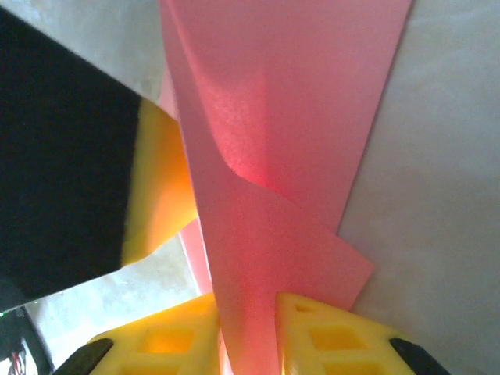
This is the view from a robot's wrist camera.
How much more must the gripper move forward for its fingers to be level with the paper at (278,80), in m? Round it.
It's 0.03 m.
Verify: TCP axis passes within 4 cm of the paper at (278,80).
no
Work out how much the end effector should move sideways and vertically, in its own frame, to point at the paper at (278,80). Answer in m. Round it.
Move the gripper 0.01 m to the right and 0.06 m up.
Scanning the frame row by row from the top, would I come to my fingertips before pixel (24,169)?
No.
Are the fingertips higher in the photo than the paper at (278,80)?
No.
